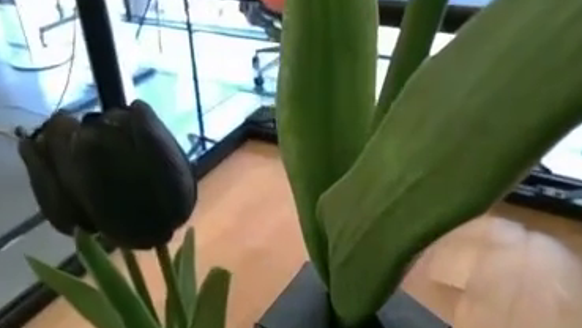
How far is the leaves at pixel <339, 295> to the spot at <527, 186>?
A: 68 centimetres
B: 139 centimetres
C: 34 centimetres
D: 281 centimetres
A

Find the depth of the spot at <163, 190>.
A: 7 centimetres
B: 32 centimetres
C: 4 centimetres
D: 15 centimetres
D

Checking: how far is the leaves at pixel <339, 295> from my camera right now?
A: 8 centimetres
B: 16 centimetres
A

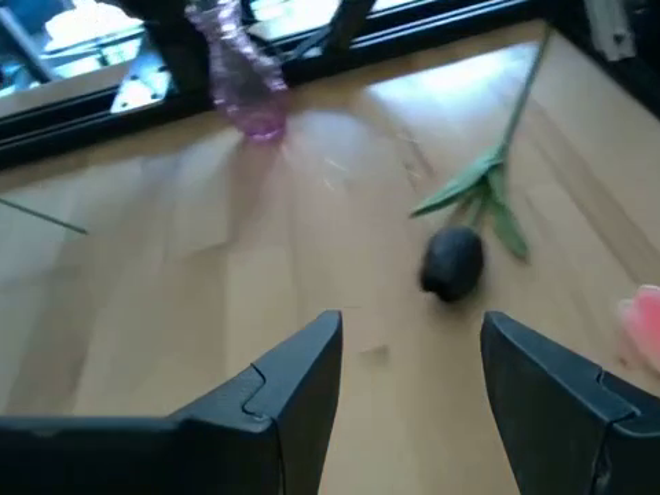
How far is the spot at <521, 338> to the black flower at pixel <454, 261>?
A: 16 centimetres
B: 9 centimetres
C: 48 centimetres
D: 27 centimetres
A

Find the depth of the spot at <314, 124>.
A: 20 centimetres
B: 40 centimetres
B

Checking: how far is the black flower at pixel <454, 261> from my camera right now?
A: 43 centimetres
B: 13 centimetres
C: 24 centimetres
C

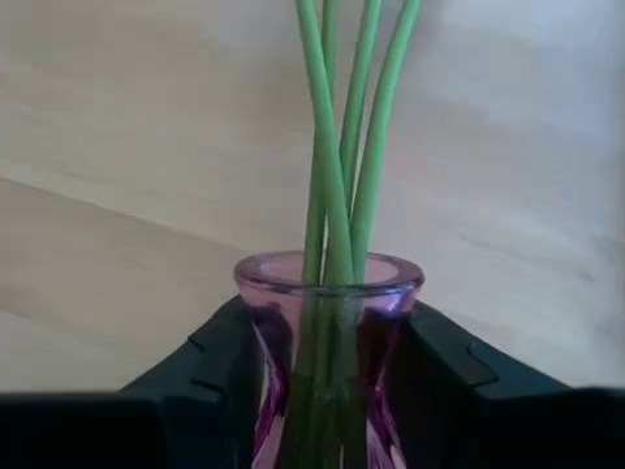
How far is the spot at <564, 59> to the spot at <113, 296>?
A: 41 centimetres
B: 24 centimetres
B

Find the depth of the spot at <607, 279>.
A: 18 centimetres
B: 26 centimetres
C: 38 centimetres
A

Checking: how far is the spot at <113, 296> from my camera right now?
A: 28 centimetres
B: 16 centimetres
B

